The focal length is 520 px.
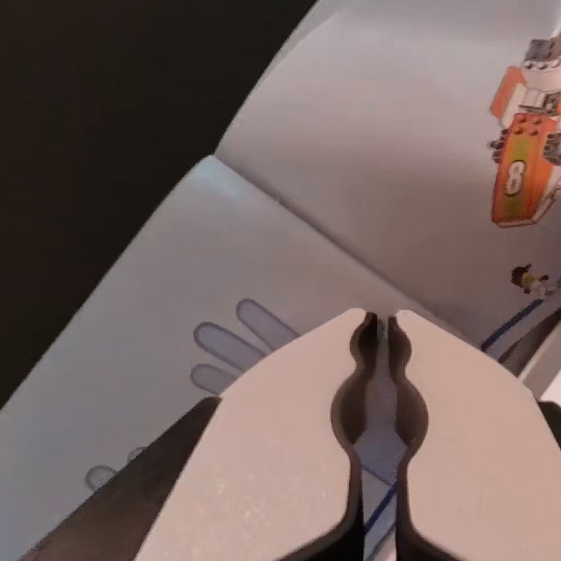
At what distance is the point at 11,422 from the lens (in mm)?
149

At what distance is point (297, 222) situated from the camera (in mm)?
144

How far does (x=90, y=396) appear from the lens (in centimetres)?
14.6

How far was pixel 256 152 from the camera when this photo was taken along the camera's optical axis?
0.468ft

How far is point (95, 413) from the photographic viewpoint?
5.76 inches

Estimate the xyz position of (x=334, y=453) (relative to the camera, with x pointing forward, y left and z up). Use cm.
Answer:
(7.9, -0.9, -2.8)

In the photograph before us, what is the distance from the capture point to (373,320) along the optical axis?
125 millimetres

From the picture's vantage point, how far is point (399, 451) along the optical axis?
14.0 cm

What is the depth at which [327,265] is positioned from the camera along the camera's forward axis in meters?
0.144

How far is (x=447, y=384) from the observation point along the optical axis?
0.303ft
